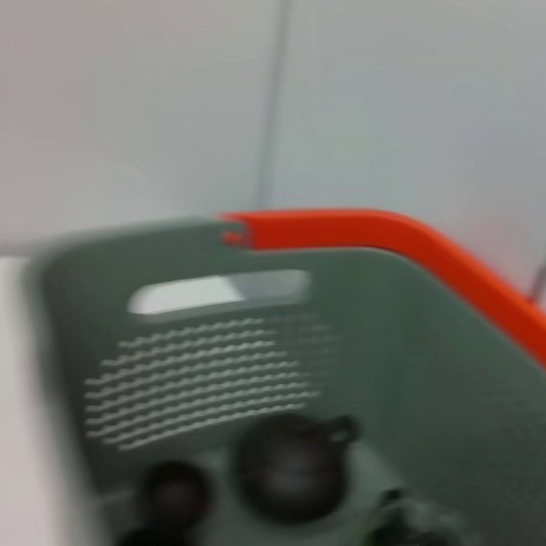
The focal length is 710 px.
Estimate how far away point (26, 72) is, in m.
0.58
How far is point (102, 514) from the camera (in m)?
0.46
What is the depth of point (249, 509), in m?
0.48
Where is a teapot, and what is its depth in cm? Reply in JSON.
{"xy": [291, 469], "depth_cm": 45.6}
